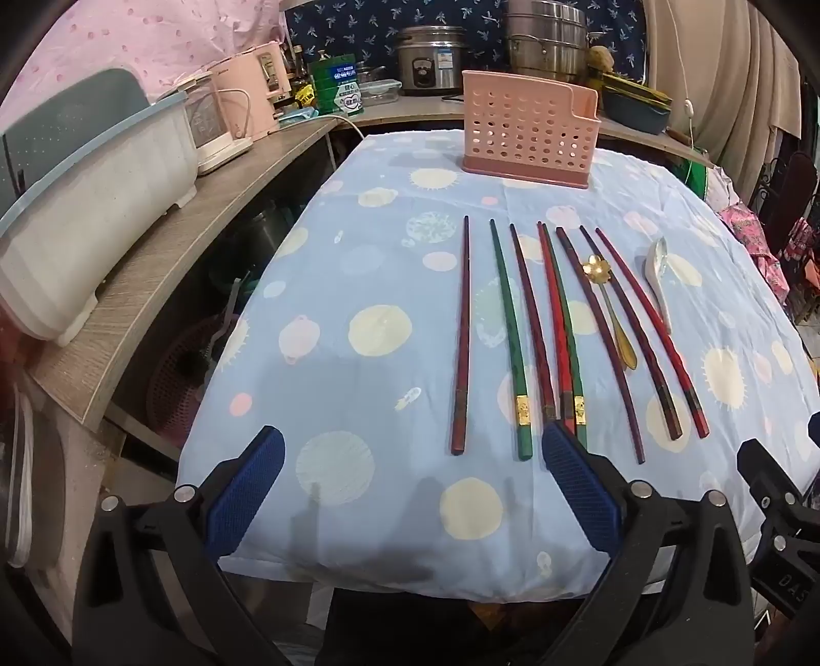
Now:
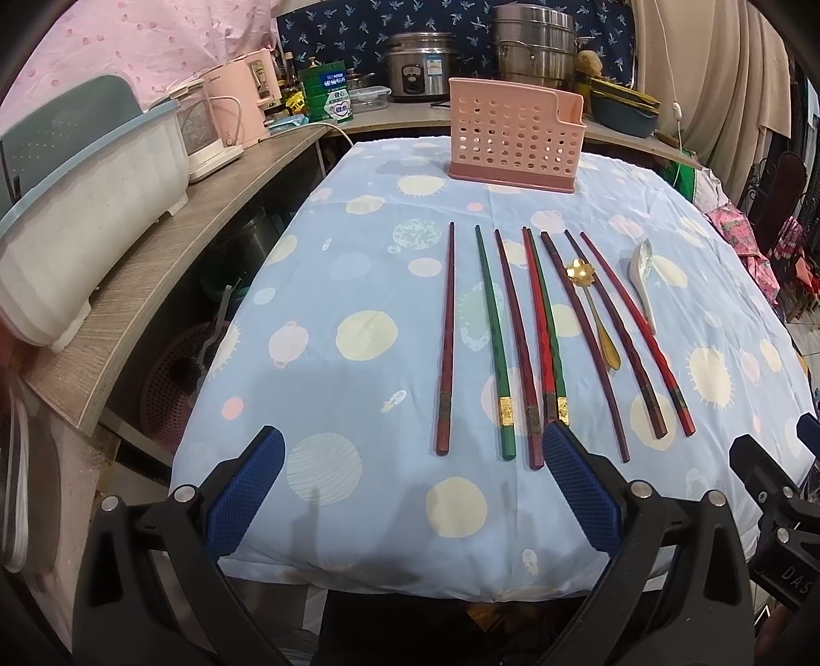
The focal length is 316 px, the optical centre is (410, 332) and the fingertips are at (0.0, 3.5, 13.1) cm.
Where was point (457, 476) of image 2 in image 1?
[472, 477]
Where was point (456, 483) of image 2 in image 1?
[471, 484]
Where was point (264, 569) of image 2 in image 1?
[267, 567]
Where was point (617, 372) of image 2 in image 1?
[633, 371]
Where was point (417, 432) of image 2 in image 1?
[432, 431]
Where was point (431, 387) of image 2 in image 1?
[446, 384]
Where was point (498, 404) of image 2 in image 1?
[514, 403]
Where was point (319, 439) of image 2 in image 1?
[329, 437]
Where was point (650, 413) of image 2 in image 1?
[665, 414]
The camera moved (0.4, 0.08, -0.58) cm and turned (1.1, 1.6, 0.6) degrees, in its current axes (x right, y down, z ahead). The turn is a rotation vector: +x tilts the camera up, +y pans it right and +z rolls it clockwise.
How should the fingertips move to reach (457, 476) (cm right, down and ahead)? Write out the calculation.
Match in image 1: (472, 477)
Lens distortion: small
With the camera's turn undone = (472, 477) rotated by (-1.1, -1.6, -0.6) degrees = (465, 483)
Parallax in x = 465 - 457 = 8 px, too small to triangulate
Depth ≈ 16.4 cm
Right of the camera ≈ 2.6 cm
Down from the camera ≈ 8.2 cm
Offset = (right, down, depth) - fingertips = (2.6, 8.2, 16.4) - (0.0, 3.5, 13.1) = (2.6, 4.7, 3.3) cm
Between the fingers? no
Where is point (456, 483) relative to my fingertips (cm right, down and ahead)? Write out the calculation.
Match in image 1: (471, 484)
Lens distortion: too large to triangulate
Depth ≈ 16.1 cm
Right of the camera ≈ 2.6 cm
Down from the camera ≈ 8.5 cm
Offset = (right, down, depth) - fingertips = (2.6, 8.5, 16.1) - (0.0, 3.5, 13.1) = (2.6, 5.0, 3.0) cm
Between the fingers? no
